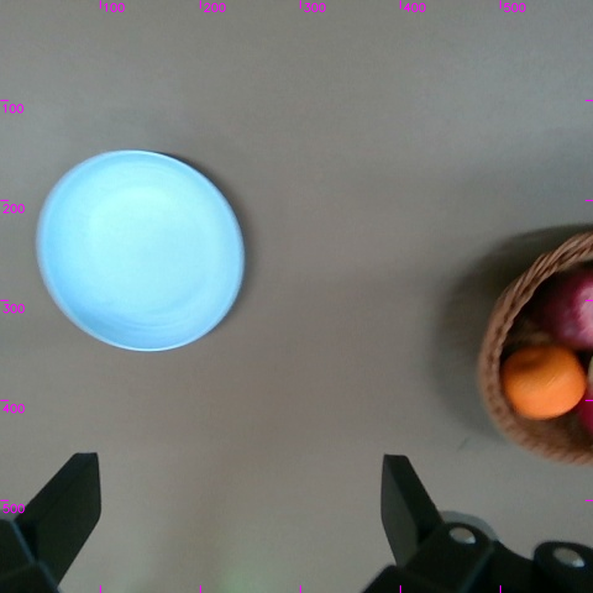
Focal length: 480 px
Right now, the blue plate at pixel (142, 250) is 360 millimeters from the gripper tips.
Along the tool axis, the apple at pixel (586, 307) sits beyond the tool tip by 248 millimeters.
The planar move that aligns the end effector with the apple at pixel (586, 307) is 281 millimeters right and 36 millimeters up.
